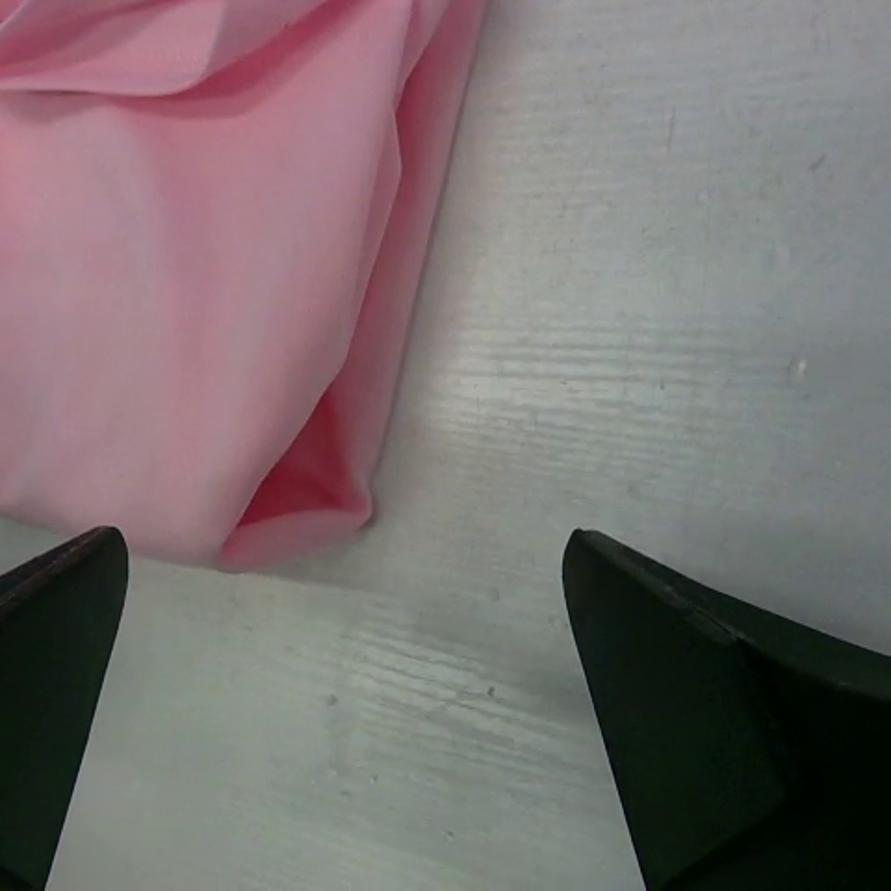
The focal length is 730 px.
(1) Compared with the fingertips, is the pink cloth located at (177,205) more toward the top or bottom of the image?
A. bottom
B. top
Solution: B
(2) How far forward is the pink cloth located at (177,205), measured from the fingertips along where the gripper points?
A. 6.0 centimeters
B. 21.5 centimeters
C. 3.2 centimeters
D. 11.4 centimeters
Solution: D
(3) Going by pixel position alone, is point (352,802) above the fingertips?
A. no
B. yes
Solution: A
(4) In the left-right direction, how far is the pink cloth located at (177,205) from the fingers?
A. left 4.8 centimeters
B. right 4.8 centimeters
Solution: A
